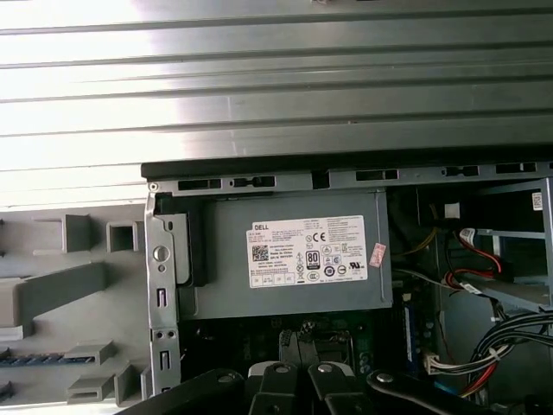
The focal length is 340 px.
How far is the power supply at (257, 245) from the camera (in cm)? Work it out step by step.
True size ≈ 14.1 cm
Edges: (168, 251), (387, 237)
Size in pixels = √((387 − 168)² + (251 − 237)²) = 219 px
Distance from the camera = focal length × true size / size in pixels = 340 × 14.1 / 219 = 21.9 cm
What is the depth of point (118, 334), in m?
0.369
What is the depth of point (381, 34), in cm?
38.9
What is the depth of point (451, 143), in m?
0.385
